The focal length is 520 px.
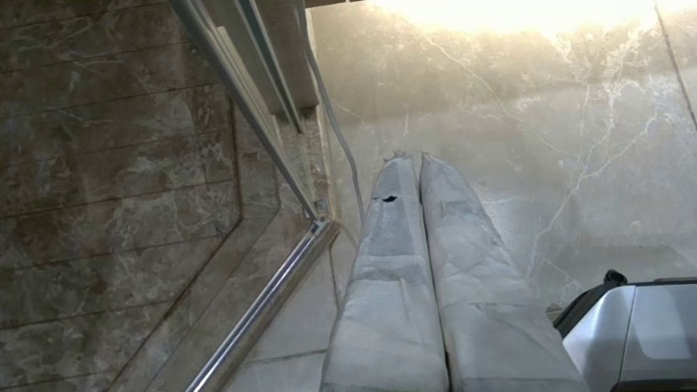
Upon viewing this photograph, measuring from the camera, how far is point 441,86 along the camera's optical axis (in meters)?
0.83

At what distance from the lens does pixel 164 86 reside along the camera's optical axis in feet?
2.73

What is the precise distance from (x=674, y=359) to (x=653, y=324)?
0.119 ft

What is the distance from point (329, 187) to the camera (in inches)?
30.29

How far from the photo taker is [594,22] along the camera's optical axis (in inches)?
33.31

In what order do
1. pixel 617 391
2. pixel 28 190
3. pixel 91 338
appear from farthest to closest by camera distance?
pixel 28 190, pixel 91 338, pixel 617 391

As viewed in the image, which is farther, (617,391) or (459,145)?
(459,145)

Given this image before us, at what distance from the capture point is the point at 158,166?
794 millimetres

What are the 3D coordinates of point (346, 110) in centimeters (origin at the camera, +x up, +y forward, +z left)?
(13.5, 83.3, 0.5)

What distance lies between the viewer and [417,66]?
0.84m

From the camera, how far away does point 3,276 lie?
2.452 feet

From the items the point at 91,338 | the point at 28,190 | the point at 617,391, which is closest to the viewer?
the point at 617,391

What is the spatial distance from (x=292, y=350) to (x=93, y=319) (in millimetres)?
276

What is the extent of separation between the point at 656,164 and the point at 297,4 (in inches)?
23.53

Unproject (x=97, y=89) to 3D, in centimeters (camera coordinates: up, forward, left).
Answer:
(16.8, 83.3, 39.8)

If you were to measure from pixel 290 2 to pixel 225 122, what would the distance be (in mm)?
321

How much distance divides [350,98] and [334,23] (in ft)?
0.46

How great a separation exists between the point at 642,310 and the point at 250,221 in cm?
51.5

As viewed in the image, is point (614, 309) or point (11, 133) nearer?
point (614, 309)

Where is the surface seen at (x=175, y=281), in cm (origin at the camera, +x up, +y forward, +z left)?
(-12.1, 73.8, 24.5)

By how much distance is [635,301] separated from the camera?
487 mm

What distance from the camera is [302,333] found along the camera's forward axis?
2.398 feet

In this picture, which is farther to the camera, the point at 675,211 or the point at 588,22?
the point at 588,22
